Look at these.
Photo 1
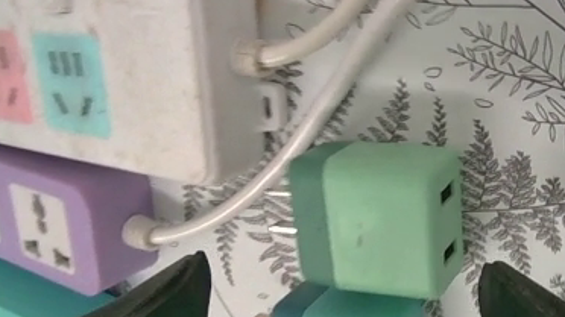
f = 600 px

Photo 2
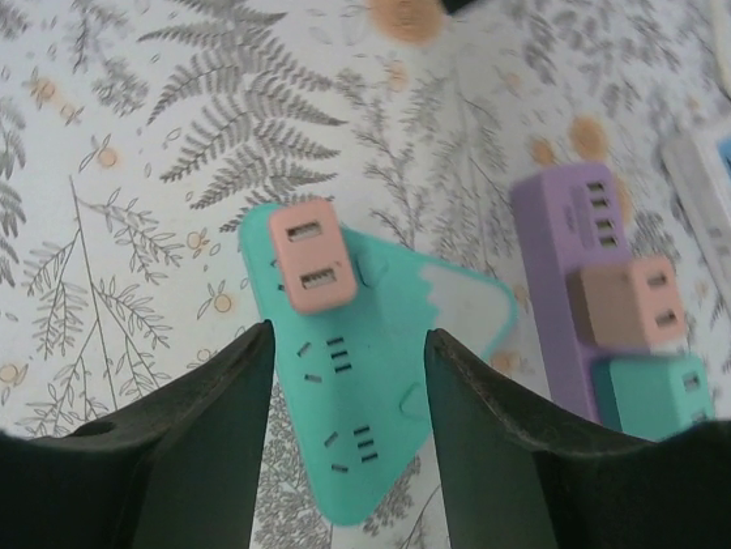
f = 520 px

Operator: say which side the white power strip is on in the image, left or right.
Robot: Right.
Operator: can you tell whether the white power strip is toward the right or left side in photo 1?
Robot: Left.
